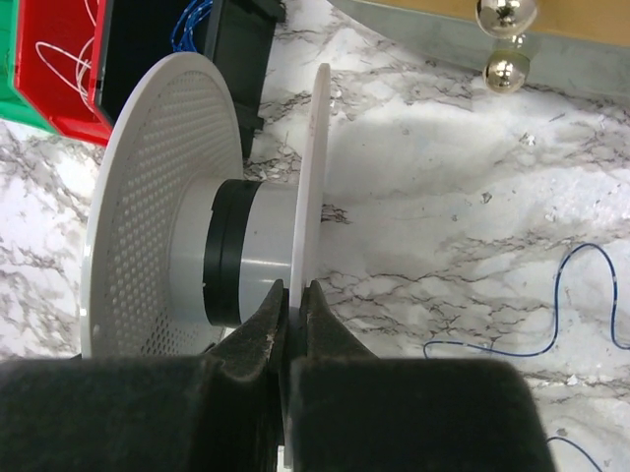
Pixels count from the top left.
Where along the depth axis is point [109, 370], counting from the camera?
about 33mm
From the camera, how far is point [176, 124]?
about 169mm
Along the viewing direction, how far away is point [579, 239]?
about 245mm
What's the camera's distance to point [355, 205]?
about 310mm
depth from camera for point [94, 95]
about 317mm
